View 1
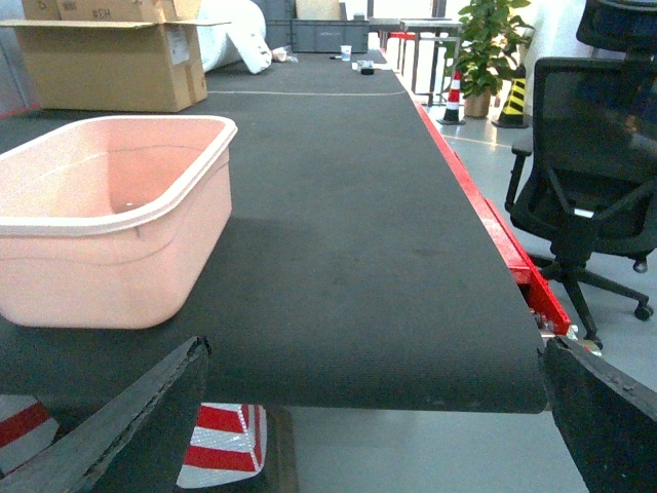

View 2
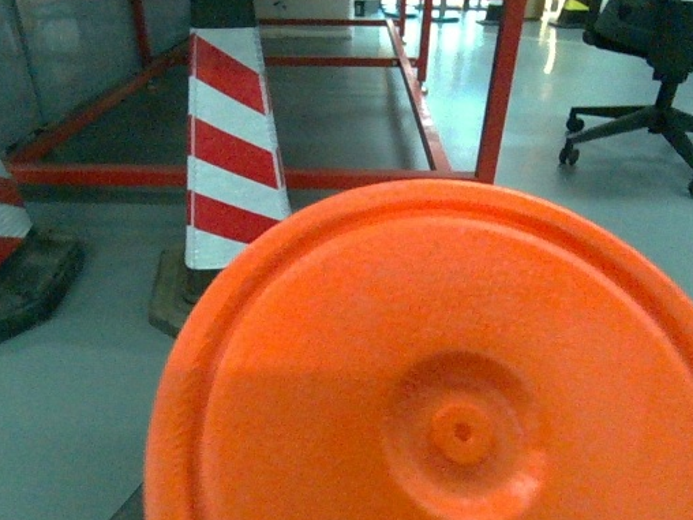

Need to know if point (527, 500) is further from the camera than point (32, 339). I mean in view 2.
no
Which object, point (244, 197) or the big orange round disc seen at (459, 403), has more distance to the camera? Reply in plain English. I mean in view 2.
Depth comparison of point (244, 197) and the big orange round disc seen at (459, 403): the farther is point (244, 197).
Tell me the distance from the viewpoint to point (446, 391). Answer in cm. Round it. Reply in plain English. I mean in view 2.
Measured from the camera, point (446, 391) is 9 centimeters away.
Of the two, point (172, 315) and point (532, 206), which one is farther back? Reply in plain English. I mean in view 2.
Of point (172, 315) and point (532, 206), the more remote from the camera is point (172, 315).
